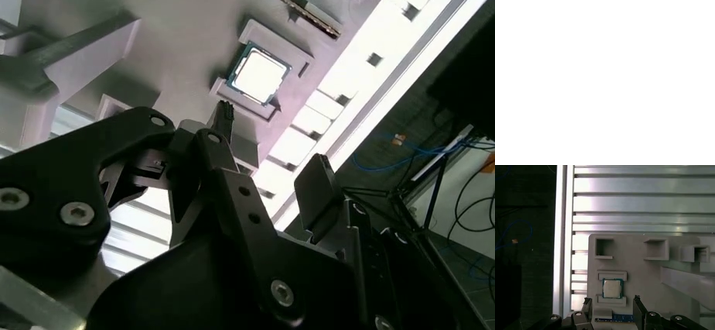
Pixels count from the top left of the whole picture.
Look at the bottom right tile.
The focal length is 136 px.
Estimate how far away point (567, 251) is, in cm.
27.8
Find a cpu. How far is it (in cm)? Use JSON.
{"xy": [612, 288], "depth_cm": 25.1}
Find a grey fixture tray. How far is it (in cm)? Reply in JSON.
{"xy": [649, 278], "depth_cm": 26.4}
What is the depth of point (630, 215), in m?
0.277
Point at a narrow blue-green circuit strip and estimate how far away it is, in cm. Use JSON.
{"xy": [612, 318], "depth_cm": 24.5}
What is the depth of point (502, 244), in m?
1.159
